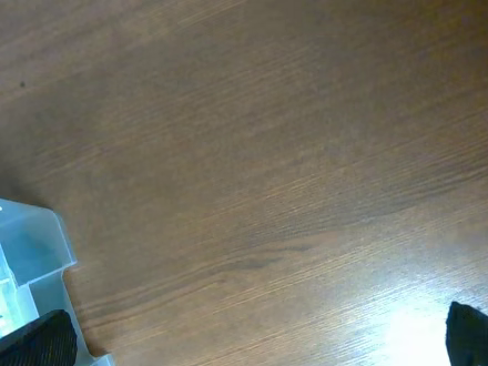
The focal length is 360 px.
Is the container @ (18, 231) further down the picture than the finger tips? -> No
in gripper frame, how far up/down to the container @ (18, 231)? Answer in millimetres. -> 77 mm down
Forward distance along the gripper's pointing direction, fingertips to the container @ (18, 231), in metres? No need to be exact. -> Approximately 0.19 m
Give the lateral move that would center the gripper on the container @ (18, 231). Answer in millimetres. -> 190 mm to the left
